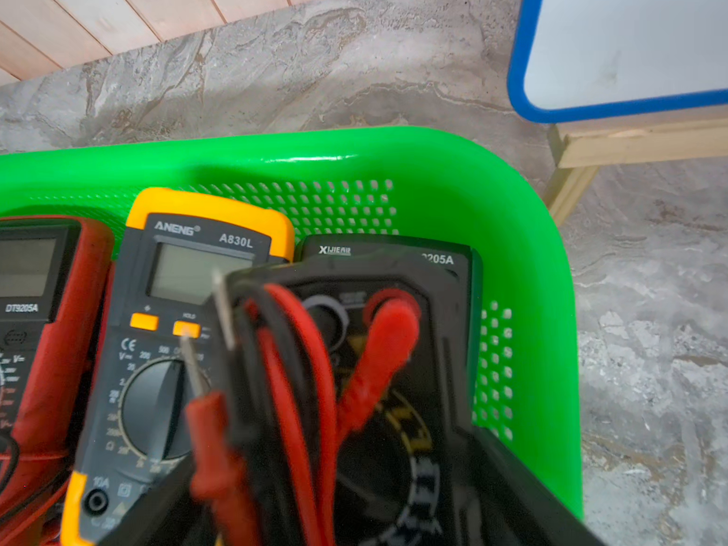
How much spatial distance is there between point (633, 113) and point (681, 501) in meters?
0.194

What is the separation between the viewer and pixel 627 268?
7.94 inches

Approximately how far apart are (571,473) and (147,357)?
0.525 ft

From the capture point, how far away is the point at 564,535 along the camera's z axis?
0.205ft

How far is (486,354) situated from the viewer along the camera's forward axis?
0.140m

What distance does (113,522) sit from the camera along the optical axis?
116mm

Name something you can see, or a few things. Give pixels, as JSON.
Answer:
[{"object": "black multimeter", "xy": [435, 362]}]

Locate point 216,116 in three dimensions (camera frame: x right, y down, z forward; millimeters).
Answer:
(-136, -134, 281)

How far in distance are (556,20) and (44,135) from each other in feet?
1.545

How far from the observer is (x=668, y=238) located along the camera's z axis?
0.656ft

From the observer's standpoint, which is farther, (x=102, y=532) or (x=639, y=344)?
(x=639, y=344)

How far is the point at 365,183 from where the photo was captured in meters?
0.155

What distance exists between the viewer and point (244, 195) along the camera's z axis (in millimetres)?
171

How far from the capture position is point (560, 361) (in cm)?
11.6

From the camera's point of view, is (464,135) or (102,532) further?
(464,135)

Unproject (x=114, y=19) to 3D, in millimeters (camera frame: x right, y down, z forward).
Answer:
(-254, -240, 304)

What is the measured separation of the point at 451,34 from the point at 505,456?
27.5 cm

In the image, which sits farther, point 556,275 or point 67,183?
point 67,183
